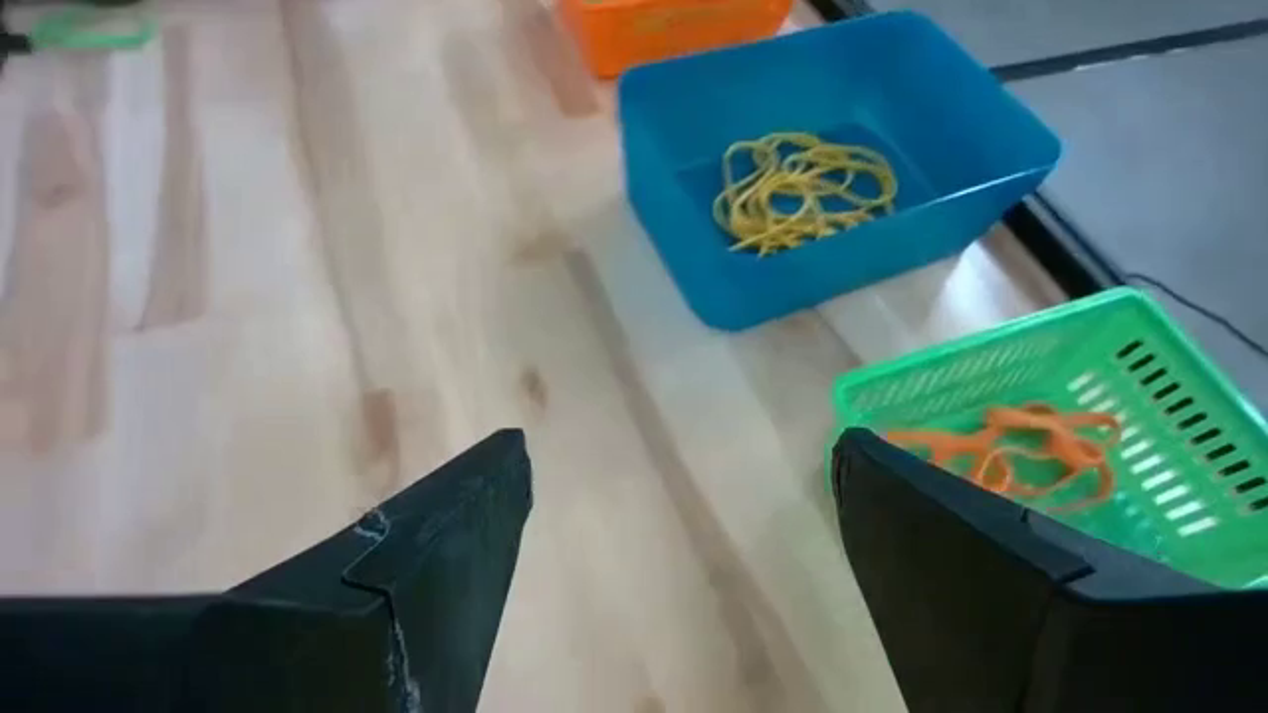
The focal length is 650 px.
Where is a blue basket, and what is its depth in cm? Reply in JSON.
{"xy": [868, 82], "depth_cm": 37.4}
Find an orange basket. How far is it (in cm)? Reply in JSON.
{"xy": [631, 32], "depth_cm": 37.4}
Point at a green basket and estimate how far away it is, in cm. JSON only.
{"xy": [1094, 355], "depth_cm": 28.0}
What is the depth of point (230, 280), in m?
0.30
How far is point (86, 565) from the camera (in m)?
0.23
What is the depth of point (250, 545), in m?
0.24
